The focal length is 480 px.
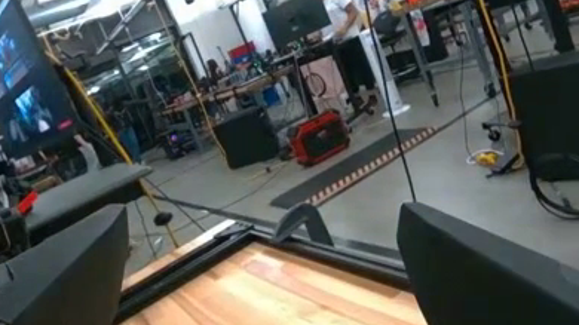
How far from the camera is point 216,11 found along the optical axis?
5.422 meters

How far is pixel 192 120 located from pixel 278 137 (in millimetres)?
1358

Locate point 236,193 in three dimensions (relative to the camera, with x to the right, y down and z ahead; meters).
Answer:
(-0.469, 0.268, 4.189)

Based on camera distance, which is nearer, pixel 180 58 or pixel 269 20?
pixel 269 20

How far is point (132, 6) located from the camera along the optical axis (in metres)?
5.250

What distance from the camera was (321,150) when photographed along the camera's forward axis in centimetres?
428.3

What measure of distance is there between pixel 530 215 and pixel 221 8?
13.656 feet

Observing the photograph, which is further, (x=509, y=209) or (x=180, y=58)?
(x=180, y=58)

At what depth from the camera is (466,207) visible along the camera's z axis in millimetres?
2580

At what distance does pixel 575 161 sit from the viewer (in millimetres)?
2144

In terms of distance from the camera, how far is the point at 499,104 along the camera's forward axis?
12.845 feet

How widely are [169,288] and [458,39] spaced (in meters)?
4.362

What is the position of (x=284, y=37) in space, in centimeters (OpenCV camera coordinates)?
(-6.0, -118.6, 455.8)

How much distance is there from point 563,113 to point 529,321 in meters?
2.452

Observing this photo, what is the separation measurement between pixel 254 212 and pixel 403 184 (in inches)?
43.92

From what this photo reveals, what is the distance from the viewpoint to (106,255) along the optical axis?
8.8 centimetres

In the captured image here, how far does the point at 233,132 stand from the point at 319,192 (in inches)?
61.15

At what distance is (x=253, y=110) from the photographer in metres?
4.712

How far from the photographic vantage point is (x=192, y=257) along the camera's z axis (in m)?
0.856

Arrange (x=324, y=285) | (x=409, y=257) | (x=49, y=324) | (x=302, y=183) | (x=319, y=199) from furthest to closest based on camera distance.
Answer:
(x=302, y=183), (x=319, y=199), (x=324, y=285), (x=409, y=257), (x=49, y=324)

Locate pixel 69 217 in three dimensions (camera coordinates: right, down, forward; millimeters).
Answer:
(-520, 131, 1085)

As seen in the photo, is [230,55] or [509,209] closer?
[509,209]

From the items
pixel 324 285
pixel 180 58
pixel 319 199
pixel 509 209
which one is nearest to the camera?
pixel 324 285
